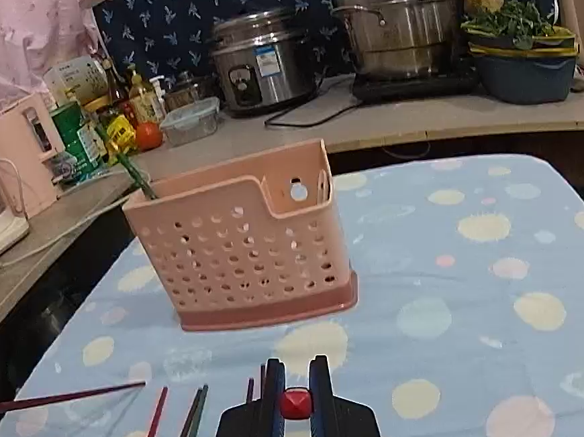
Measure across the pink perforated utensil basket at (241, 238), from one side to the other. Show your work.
Actual size ≈ 15.7 cm
Edge pixels: (220, 164), (260, 325)
Size in pixels = √((260 - 220)² + (325 - 164)²) = 166 px
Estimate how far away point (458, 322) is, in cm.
32.5
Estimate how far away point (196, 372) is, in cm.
36.5
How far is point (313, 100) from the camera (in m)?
0.994
